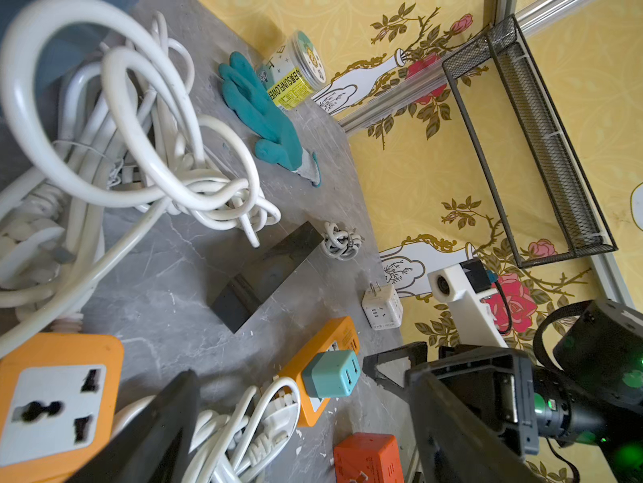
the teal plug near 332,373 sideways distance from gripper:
right by 1.1in
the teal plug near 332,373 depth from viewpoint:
9.8in
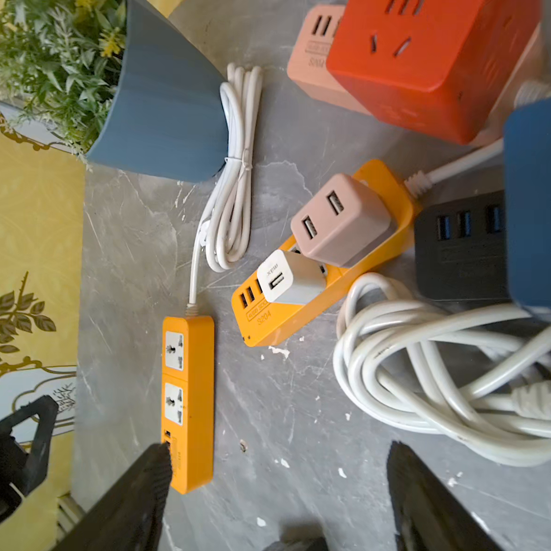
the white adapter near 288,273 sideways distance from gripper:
right by 0.4in
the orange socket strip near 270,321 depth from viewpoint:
9.4in
